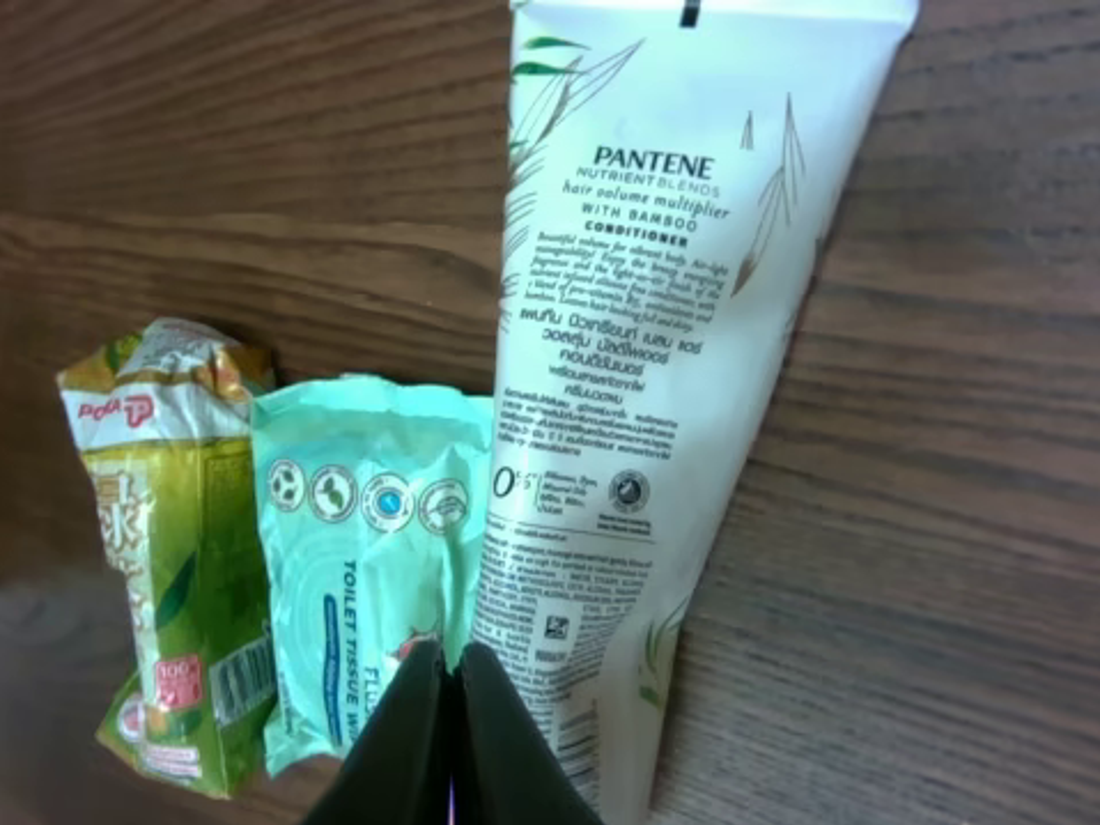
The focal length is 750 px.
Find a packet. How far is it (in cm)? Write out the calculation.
Pixel: (157, 394)
Edge pixels: (163, 320), (170, 780)
Size in pixels = sqrt((170 - 163)^2 + (780 - 320)^2) = 460 px
Real size ≈ 13.9 cm
Depth = focal length * real size / size in pixels = 750 * 13.9 / 460 = 22.7 cm
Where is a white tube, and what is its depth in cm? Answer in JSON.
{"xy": [692, 104], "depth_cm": 14.0}
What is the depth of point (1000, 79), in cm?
13.5
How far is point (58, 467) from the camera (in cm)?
30.2
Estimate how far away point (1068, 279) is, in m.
0.134
